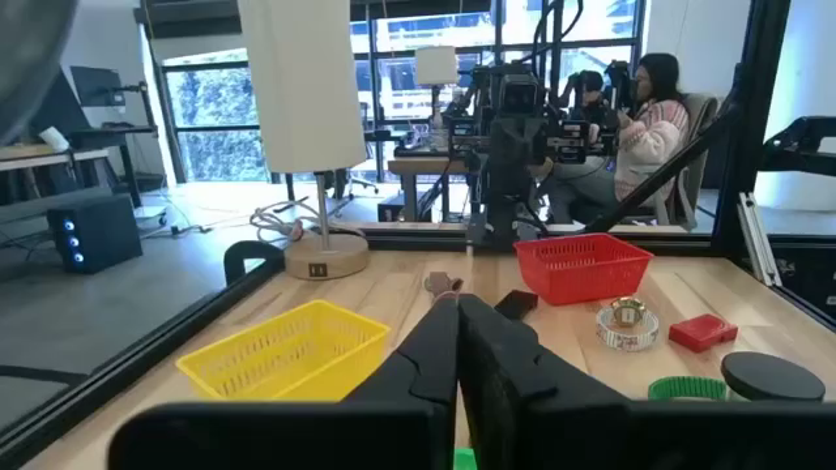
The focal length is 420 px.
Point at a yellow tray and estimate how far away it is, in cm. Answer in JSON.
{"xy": [301, 358], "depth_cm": 44.1}
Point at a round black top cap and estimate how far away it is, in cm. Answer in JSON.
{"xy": [764, 377], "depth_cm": 23.7}
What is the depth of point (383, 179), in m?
4.737
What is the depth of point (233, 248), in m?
0.703
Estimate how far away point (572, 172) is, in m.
2.173
